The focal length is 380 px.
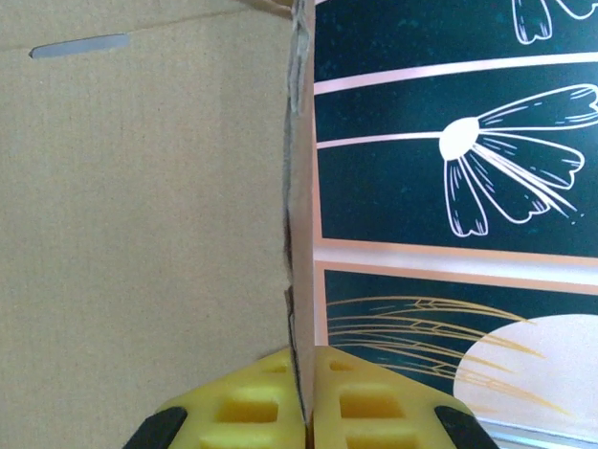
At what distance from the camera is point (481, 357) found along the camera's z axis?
17.69 inches

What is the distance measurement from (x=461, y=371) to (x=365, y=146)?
1.015 feet

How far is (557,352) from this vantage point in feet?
1.368

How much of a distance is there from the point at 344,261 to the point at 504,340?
204 millimetres

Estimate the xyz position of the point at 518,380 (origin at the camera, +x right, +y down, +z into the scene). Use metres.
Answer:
(0.264, 0.188, 0.450)

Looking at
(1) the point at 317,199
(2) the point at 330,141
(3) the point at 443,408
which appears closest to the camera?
(3) the point at 443,408

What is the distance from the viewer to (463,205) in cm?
37.3

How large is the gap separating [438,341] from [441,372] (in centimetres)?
5.3

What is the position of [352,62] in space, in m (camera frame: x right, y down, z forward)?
(0.048, -0.146, 0.341)

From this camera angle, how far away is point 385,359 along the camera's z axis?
494 mm

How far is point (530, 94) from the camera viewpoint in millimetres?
314

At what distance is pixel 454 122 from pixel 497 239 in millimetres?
129

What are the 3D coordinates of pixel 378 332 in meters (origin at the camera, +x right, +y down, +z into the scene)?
(0.100, 0.137, 0.476)

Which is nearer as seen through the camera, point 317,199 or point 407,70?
point 407,70

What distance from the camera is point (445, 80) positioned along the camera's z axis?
32.7 centimetres

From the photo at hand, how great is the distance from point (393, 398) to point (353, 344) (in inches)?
17.76

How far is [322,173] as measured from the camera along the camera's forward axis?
398 millimetres

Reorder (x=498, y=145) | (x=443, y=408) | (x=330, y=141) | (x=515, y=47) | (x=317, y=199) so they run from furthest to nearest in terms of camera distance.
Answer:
(x=317, y=199) → (x=330, y=141) → (x=498, y=145) → (x=515, y=47) → (x=443, y=408)

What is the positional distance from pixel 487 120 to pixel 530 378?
31.6 cm

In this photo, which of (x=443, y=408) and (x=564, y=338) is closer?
(x=443, y=408)

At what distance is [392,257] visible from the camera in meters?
0.421

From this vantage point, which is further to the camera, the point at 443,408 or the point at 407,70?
the point at 407,70

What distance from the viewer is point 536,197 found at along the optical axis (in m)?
0.350
